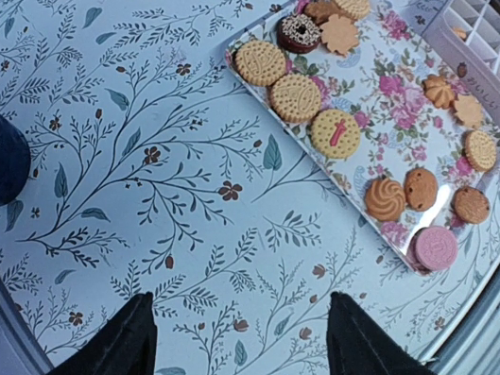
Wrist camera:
1. With sorted(objs, key=lambda o: -o.x), would the brown chocolate-chip cookie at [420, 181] appear before or after a detection at the image's centre column?
before
2. From the wrist camera's view, if the gripper slides left, is it moving away from or toward the brown chocolate-chip cookie?
away from
